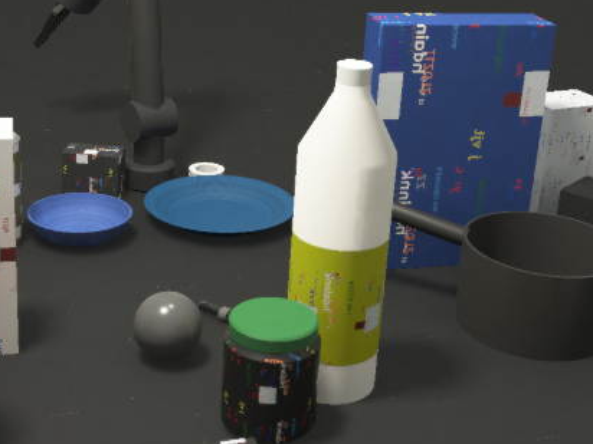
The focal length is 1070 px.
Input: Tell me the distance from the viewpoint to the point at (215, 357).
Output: Around 1.06 metres
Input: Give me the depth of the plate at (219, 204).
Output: Around 1.41 metres
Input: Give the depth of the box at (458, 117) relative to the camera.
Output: Around 1.21 metres
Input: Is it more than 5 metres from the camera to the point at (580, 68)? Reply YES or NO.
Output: NO
